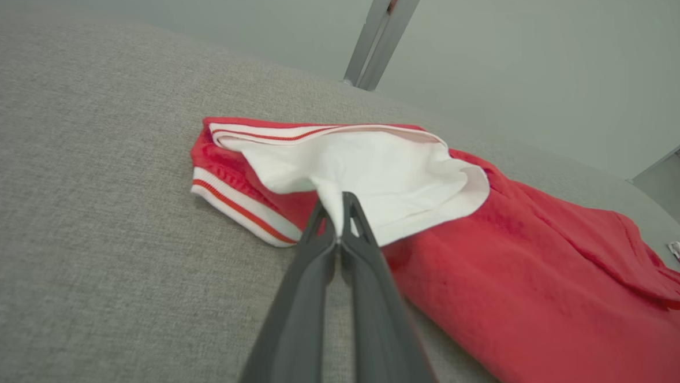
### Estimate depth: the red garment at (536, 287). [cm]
16.6 centimeters

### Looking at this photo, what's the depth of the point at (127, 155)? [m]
0.148 meters

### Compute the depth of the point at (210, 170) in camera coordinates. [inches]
5.8 inches

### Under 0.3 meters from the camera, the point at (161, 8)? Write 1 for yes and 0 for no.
0

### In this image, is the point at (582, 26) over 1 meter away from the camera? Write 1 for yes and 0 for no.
0

